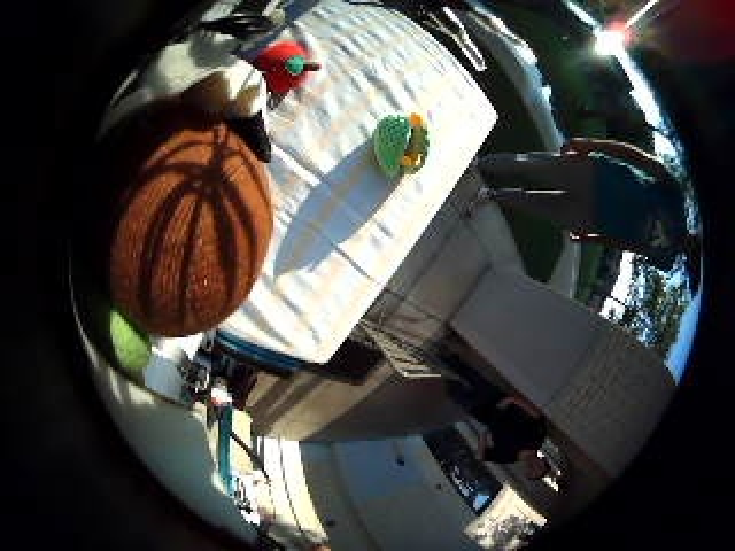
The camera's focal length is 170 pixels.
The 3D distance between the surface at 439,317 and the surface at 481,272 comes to 63 cm.
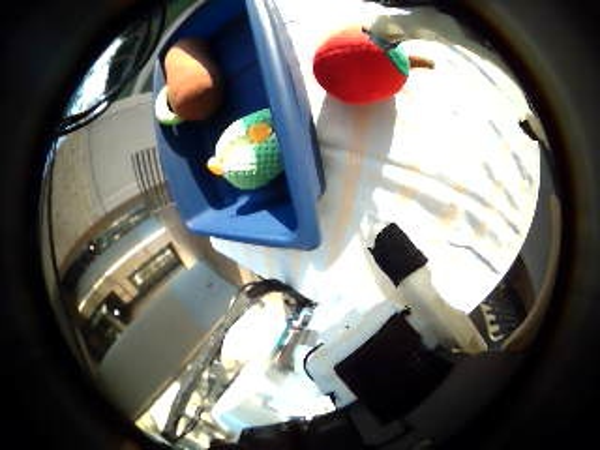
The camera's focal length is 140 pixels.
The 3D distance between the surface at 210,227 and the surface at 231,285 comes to 373 cm.
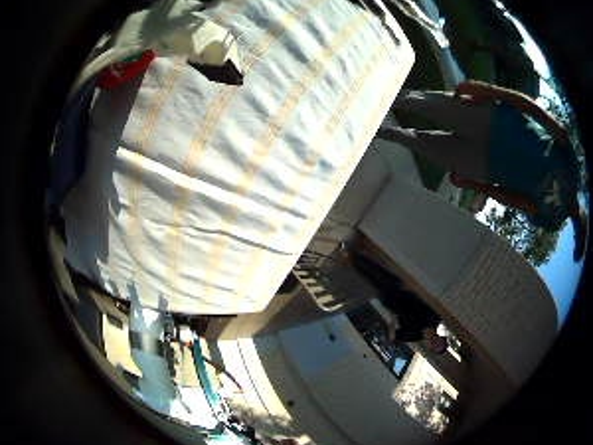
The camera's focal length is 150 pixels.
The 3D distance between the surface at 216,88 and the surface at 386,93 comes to 26 cm.
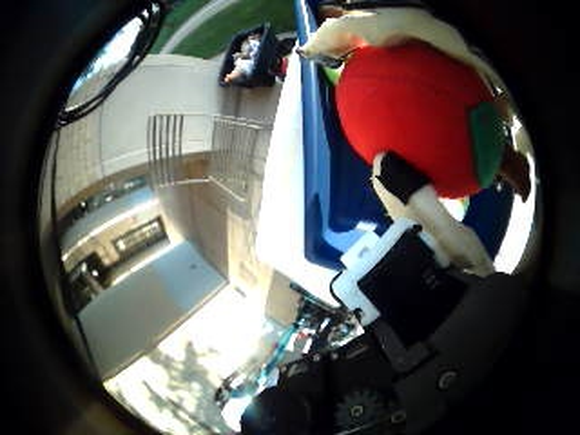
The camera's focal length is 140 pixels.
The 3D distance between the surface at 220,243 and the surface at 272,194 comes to 240 cm.
